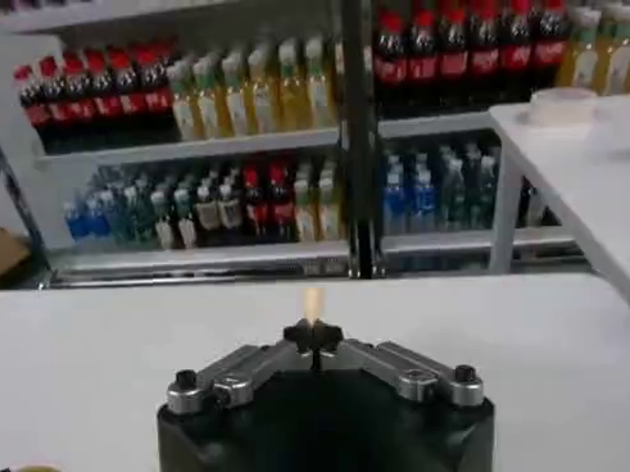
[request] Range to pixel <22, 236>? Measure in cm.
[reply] About 209.6 cm.
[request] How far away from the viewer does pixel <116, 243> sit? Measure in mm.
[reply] About 1321 mm.
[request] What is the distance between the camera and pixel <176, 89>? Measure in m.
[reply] About 1.109 m.
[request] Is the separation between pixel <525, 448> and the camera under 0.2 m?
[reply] No.
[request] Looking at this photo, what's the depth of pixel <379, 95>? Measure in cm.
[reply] About 107.6 cm.
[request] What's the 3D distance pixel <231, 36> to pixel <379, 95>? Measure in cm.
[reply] About 54.7 cm.
